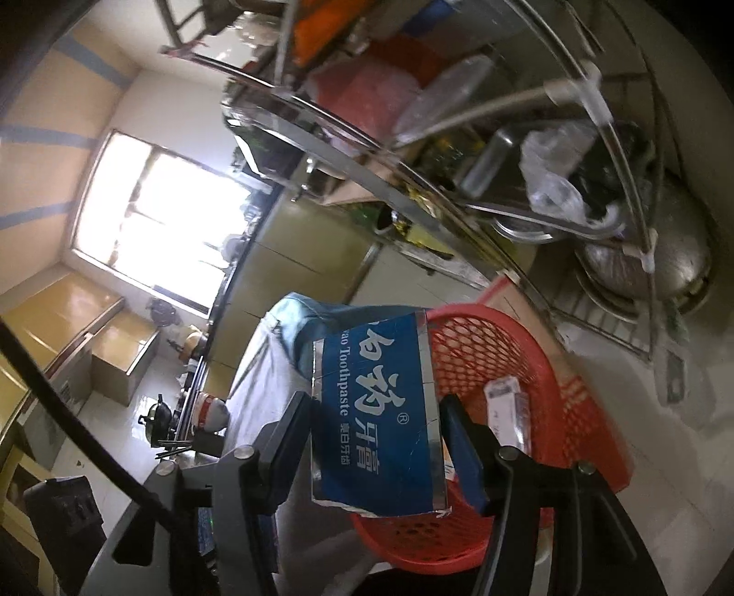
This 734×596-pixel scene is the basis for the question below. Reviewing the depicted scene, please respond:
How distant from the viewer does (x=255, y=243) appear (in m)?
1.52

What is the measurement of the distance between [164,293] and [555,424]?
2632 mm

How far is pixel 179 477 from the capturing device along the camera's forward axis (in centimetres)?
6.1

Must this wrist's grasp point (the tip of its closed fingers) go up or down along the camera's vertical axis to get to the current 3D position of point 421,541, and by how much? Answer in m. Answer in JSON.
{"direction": "down", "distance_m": 0.163}

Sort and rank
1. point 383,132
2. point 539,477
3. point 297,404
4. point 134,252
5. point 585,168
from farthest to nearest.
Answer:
point 134,252
point 383,132
point 585,168
point 297,404
point 539,477

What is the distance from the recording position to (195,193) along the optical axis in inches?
68.99

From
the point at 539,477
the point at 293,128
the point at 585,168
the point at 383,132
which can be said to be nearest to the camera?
the point at 539,477

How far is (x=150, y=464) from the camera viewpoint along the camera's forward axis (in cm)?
119.8

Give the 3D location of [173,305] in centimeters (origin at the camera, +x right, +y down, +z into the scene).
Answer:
(-166.0, -15.2, 195.5)

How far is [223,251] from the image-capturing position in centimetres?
158.1

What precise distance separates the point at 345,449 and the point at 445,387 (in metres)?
0.26

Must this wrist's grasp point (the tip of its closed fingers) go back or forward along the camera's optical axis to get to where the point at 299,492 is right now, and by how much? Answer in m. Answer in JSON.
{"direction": "forward", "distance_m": 0.133}

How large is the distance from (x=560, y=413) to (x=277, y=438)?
156mm

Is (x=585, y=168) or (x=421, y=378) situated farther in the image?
(x=585, y=168)

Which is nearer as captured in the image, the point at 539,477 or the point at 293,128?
the point at 539,477

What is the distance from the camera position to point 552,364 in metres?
0.26

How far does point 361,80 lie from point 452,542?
657 mm

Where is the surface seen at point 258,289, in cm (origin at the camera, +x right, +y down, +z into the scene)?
(-68.9, -20.6, 163.1)

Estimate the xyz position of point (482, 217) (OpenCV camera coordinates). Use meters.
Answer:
(0.179, -0.170, 0.407)

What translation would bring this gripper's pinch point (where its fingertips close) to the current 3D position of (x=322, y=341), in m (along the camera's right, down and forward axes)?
(-0.024, -0.028, 0.005)

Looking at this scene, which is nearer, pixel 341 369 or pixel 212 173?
pixel 341 369

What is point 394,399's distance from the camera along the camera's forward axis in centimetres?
11.1

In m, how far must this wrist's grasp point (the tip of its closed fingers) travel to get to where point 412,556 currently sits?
0.16

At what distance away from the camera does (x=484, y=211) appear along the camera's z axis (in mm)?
396

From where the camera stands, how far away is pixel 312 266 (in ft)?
5.48

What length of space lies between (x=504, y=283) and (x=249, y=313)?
63.51 inches

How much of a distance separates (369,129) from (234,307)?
1.51 meters
